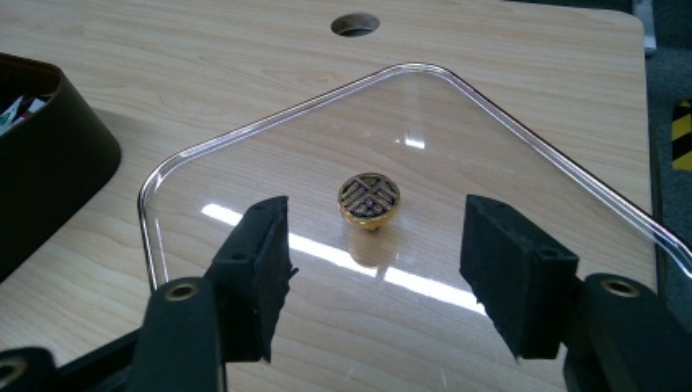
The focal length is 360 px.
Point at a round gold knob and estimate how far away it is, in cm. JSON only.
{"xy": [368, 193], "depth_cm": 18.6}
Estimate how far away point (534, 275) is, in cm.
6.9
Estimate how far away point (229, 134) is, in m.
0.270
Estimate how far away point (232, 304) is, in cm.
7.0
